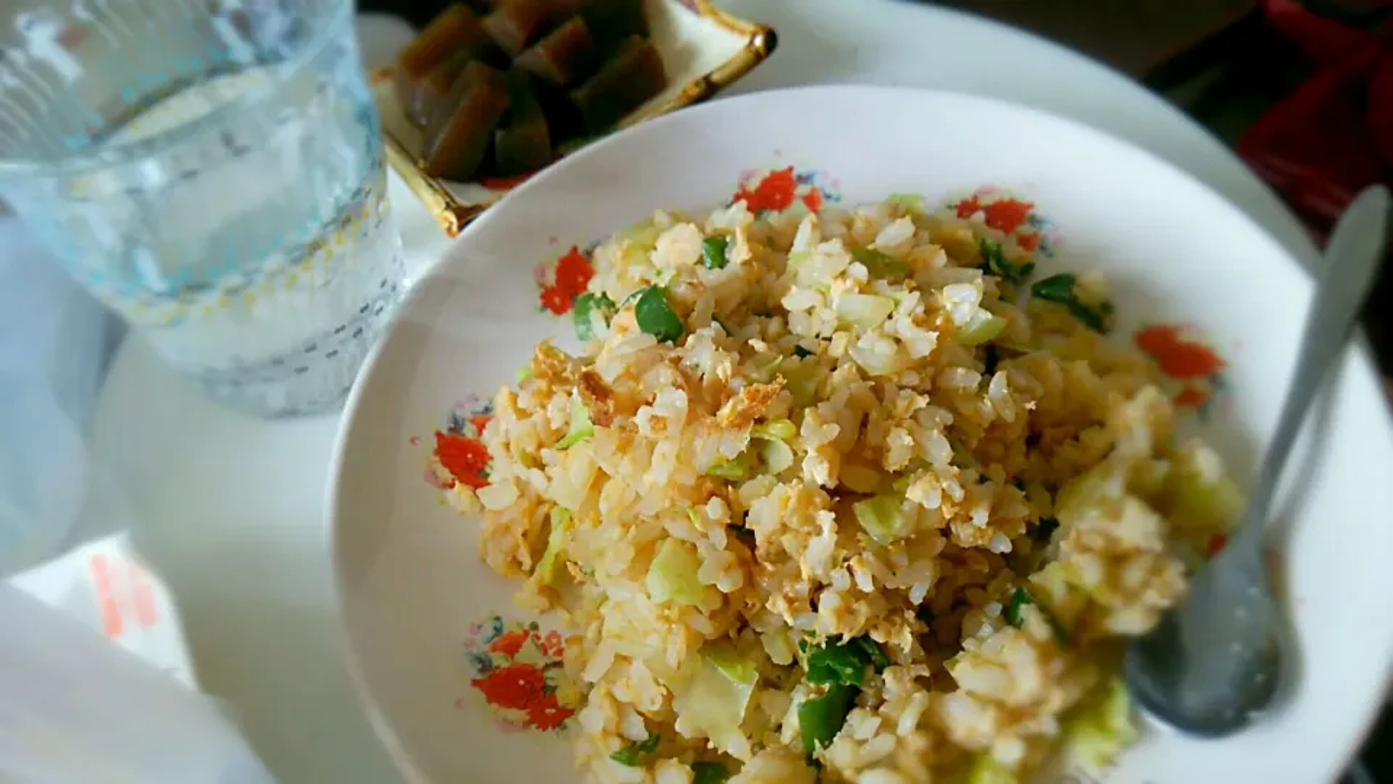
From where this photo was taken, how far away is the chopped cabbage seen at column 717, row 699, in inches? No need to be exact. About 13 in from the camera.
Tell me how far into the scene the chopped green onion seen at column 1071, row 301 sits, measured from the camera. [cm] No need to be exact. The depth is 37 cm.
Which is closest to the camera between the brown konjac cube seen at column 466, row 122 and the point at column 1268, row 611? The point at column 1268, row 611 is closest.
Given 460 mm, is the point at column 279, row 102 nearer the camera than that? Yes.
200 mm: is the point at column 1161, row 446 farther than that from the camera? Yes.
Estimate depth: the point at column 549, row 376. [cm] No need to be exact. Roughly 36 cm from the viewpoint.
